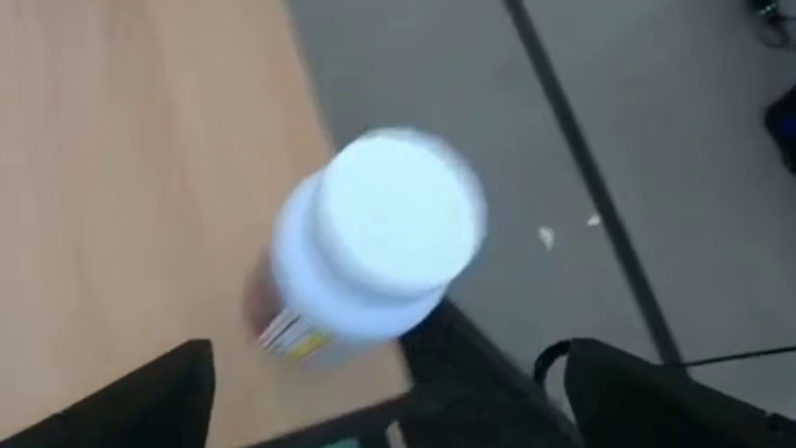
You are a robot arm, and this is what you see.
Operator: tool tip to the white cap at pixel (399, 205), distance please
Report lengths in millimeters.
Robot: 74 mm
